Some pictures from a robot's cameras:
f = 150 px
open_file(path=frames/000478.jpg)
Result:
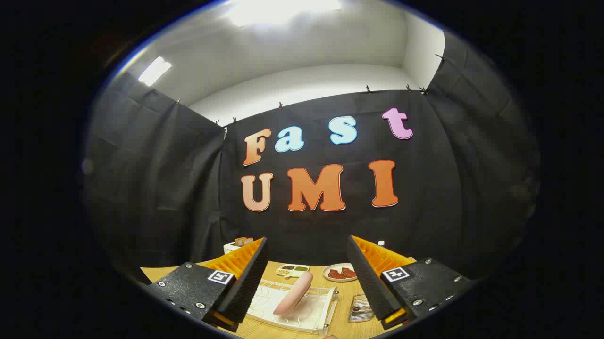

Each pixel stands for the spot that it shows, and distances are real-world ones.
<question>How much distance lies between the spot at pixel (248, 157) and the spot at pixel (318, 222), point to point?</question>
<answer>75 cm</answer>
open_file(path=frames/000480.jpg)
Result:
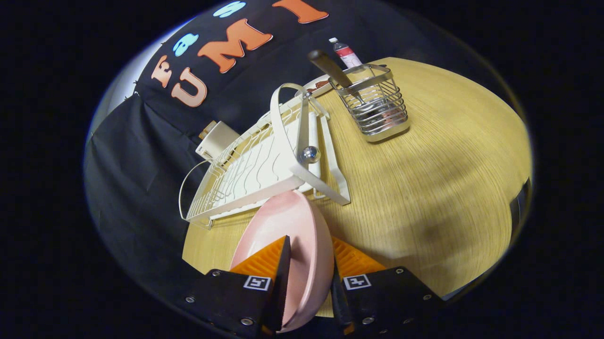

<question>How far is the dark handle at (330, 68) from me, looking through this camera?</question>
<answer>9 cm</answer>
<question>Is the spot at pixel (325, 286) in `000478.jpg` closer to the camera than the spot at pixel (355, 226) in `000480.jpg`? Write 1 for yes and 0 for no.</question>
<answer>0</answer>
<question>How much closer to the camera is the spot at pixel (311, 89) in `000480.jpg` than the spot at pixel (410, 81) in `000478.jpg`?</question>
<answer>73 cm</answer>
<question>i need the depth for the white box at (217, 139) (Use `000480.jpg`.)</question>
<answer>55 cm</answer>
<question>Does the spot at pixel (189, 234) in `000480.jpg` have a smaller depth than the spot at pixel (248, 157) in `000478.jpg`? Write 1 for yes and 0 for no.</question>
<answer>1</answer>
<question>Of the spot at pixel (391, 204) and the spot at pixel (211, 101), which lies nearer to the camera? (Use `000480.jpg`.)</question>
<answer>the spot at pixel (391, 204)</answer>
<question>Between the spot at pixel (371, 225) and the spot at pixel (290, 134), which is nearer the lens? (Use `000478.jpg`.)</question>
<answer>the spot at pixel (371, 225)</answer>
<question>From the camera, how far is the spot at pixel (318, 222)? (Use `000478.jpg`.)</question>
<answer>83 cm</answer>
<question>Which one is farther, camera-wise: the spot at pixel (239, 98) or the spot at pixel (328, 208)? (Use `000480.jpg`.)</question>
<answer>the spot at pixel (239, 98)</answer>
